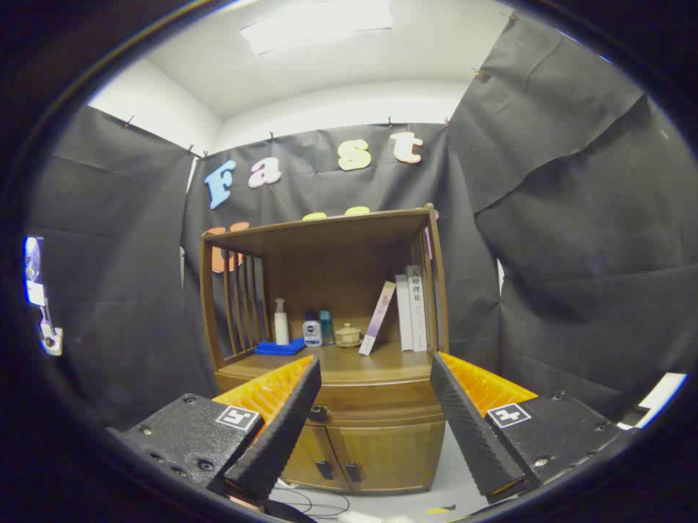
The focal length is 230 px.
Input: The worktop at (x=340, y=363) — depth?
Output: I'd say 54.7 centimeters.
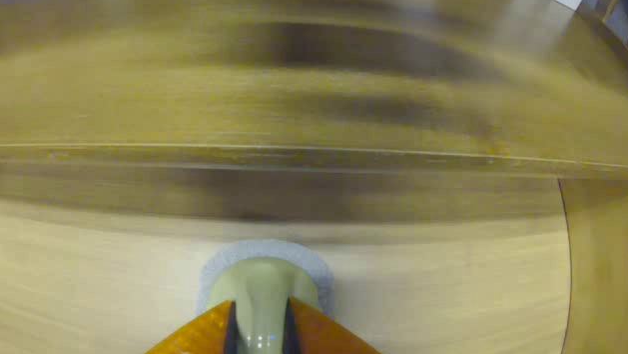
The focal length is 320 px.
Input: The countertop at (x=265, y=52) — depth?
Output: I'd say 9.6 centimeters.
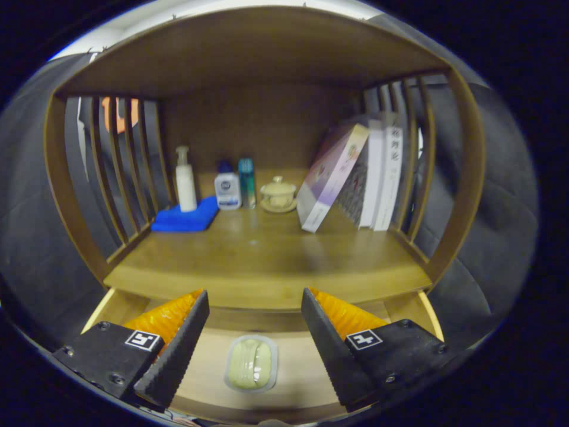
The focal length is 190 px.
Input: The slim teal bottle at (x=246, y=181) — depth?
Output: I'd say 44.7 centimeters.
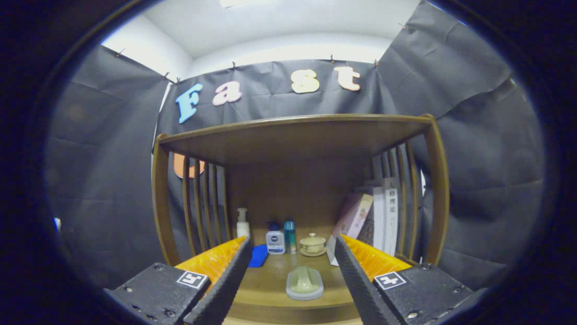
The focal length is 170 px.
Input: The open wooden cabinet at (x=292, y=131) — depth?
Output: I'd say 29.1 centimeters.
